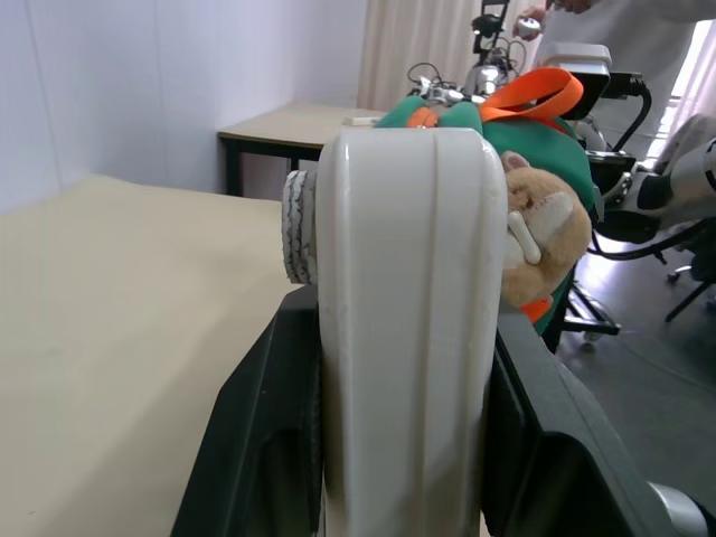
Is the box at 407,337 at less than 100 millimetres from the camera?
yep
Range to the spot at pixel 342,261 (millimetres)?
63 millimetres, roughly.
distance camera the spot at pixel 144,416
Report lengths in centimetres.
Depth: 32.3 centimetres.
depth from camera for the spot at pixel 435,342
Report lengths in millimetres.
About 63 millimetres.
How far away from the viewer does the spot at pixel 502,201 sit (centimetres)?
It's roughly 6.5 centimetres from the lens.
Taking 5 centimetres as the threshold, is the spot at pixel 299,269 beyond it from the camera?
yep
